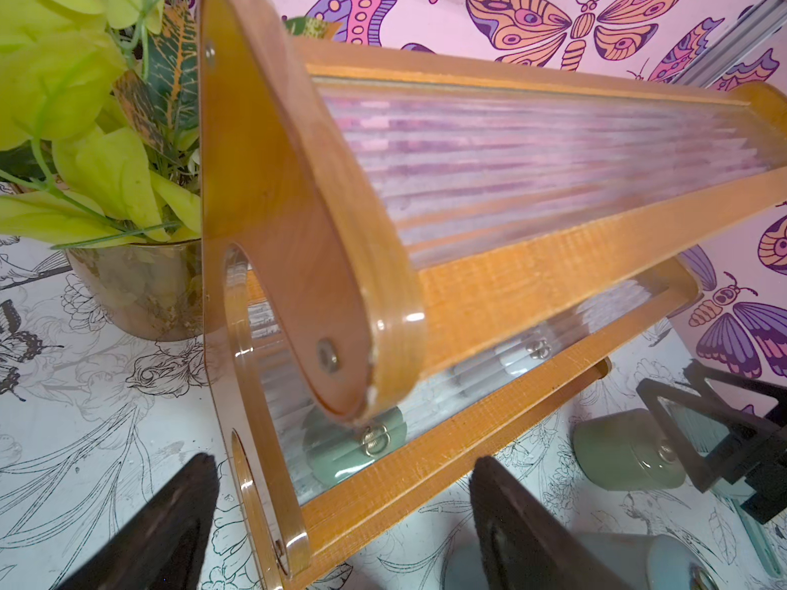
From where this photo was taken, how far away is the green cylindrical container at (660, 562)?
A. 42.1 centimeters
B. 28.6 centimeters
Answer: B.
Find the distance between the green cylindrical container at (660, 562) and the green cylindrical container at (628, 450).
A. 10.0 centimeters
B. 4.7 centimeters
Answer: A.
